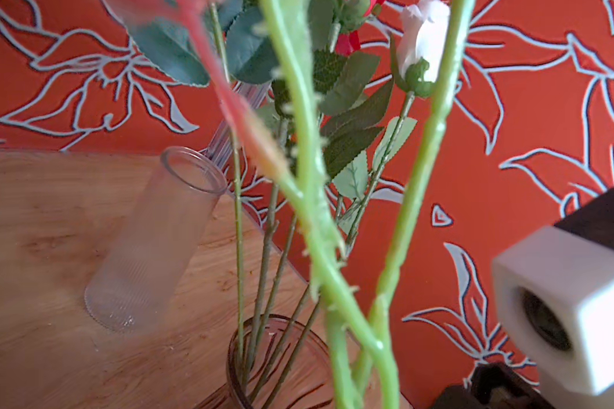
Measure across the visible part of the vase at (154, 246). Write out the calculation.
Physical size ≈ 21.3 cm
Edge pixels: (109, 328), (205, 158)
Size in pixels = √((205 − 109)² + (328 − 158)²) = 195 px
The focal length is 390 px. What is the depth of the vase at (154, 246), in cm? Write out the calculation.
Distance = focal length × physical size ÷ size in pixels = 390 × 21.3 ÷ 195 = 42.6 cm
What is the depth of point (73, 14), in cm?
48.1
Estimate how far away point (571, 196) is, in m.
0.610
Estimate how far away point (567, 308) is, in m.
0.089
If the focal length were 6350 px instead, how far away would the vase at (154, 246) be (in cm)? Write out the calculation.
Distance = focal length × physical size ÷ size in pixels = 6350 × 21.3 ÷ 195 = 693.6 cm
